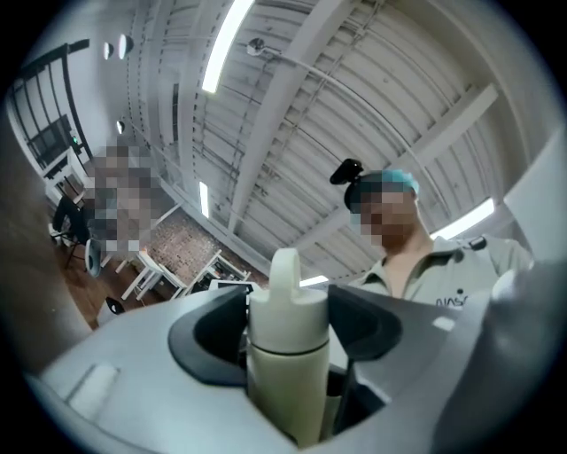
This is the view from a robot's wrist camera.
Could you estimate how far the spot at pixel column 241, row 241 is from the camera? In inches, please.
141.1 inches
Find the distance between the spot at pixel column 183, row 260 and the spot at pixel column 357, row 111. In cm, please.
453.0 centimeters
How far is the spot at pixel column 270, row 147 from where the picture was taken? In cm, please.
184.5 centimeters
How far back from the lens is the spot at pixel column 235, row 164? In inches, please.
91.7 inches
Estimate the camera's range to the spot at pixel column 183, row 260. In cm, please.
296.9 centimeters
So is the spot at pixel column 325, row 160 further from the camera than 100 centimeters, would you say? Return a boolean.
true
